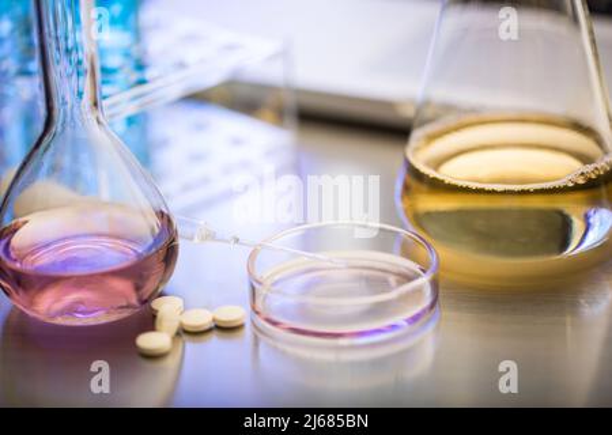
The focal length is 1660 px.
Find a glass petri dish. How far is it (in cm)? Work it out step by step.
Position in the image: (343, 284)
Opposite edges: (250, 288), (437, 277)
Apparent span = √((437 − 250)² + (288 − 277)²) = 187 px
Physical span ≈ 6.1 cm
Depth = focal length × physical span / apparent span = 1660 × 6.1 / 187 = 54.1 cm
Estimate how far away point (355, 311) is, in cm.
52.1
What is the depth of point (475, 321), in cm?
53.4
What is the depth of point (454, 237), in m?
0.549
